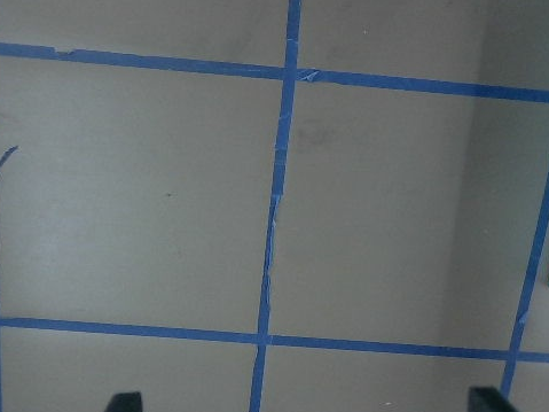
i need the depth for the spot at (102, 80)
Looks like 0.43m.

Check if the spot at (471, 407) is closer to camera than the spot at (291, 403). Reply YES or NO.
YES

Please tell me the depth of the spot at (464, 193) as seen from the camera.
It's roughly 0.47m from the lens.

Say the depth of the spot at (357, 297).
I'd estimate 0.49m.

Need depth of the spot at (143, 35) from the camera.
Roughly 0.43m from the viewpoint.

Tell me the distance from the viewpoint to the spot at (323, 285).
It's 0.49m away.

